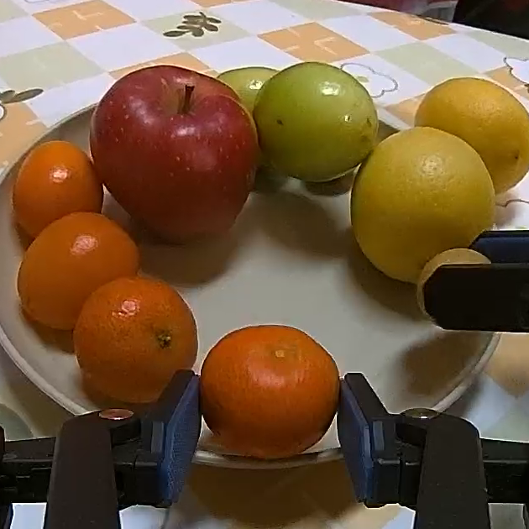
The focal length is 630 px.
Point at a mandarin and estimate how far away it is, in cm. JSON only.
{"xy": [79, 252], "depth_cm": 19.7}
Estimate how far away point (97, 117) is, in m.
0.216
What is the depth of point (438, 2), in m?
1.291
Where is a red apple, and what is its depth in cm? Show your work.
Pixel: (173, 134)
Edge pixels: (97, 106), (248, 193)
Size in pixels = √((248 - 97)² + (193 - 106)²) = 174 px
Physical size ≈ 6.2 cm
Distance from the camera = focal length · physical size / size in pixels = 630 · 6.2 / 174 = 22.4 cm
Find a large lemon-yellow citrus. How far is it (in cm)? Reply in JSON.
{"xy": [425, 196], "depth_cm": 21.3}
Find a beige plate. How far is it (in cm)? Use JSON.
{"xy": [289, 264], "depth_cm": 24.5}
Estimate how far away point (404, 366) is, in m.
0.212
